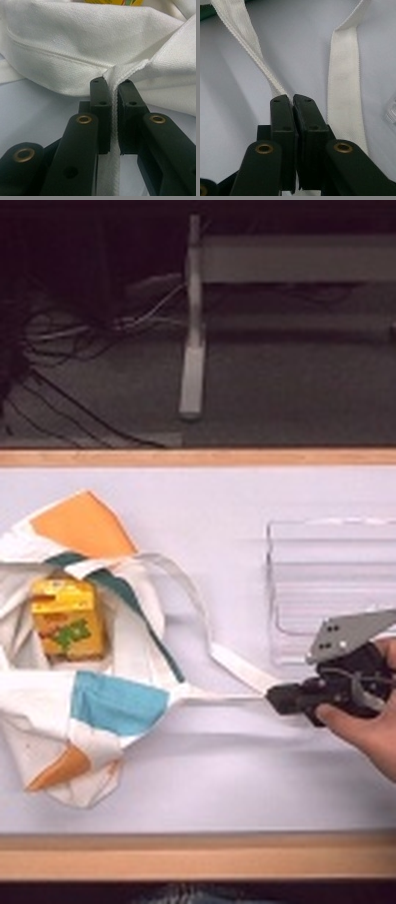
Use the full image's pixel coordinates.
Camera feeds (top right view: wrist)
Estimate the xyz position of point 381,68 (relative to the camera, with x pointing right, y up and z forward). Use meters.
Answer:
(0.066, 0.023, 0.182)

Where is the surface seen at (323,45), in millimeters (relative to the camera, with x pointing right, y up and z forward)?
(21, 45, 191)

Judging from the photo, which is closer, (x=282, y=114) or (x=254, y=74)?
(x=282, y=114)

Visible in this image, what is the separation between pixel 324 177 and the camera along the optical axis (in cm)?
7.8

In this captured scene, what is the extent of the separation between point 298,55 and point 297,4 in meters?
0.064

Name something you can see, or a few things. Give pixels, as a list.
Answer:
- strap (256, 48)

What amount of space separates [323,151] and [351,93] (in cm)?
10.0

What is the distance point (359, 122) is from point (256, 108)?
2.95 inches

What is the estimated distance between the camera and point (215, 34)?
7.91 inches

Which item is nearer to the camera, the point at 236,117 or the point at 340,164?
the point at 340,164

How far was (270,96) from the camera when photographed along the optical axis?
169 millimetres

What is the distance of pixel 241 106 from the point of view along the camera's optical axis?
0.165 meters

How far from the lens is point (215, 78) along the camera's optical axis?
0.583 feet

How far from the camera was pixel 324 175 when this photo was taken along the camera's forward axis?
0.078 m

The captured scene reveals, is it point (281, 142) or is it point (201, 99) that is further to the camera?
point (201, 99)

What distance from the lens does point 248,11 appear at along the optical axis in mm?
214

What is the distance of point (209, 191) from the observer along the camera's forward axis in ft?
0.176

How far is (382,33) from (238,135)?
0.150 m
